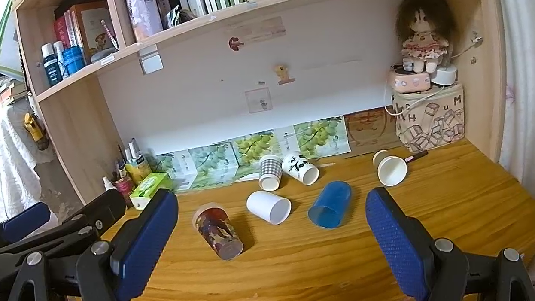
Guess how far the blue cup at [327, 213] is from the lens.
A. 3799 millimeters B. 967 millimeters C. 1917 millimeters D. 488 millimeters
D. 488 millimeters

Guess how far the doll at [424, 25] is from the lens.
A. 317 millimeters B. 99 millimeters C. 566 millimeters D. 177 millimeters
C. 566 millimeters

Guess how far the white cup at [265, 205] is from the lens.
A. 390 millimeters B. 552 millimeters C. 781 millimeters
B. 552 millimeters

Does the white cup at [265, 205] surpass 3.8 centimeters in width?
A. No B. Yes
B. Yes

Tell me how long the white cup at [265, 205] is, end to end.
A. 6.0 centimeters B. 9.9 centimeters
B. 9.9 centimeters

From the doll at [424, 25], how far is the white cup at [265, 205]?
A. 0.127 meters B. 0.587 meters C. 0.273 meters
B. 0.587 meters

